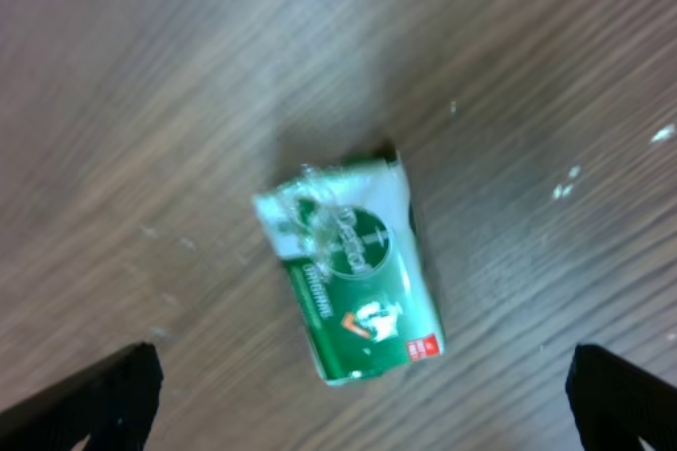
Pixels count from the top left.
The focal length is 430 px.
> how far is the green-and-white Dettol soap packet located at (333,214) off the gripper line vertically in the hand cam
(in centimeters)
0.6 centimeters up in the tool frame.
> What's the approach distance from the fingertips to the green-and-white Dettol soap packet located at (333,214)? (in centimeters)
6.7 centimeters forward.
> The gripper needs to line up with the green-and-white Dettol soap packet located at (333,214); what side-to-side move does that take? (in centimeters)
Roughly 0.9 centimeters left.
